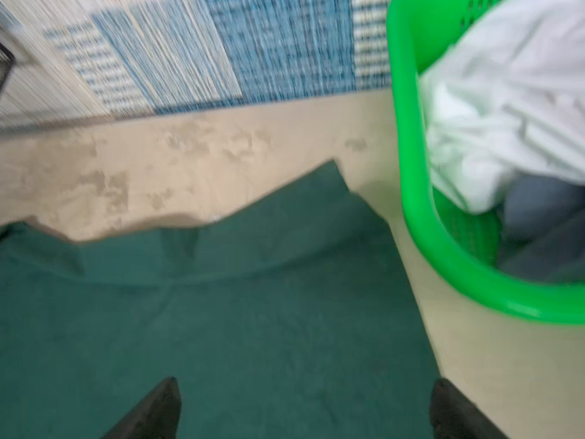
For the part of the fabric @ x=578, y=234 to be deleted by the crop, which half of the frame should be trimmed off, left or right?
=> right
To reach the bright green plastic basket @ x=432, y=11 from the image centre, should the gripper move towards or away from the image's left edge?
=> away from
